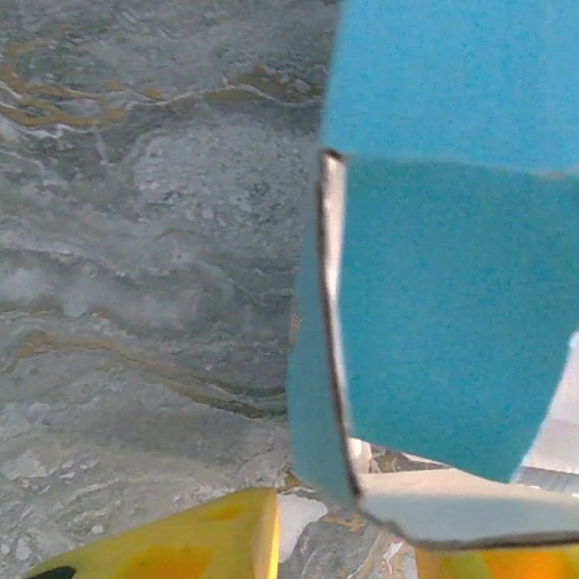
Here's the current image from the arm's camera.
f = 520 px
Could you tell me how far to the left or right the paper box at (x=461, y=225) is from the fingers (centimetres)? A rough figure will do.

1 cm right.

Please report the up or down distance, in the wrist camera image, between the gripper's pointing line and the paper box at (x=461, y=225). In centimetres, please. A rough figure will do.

6 cm up.

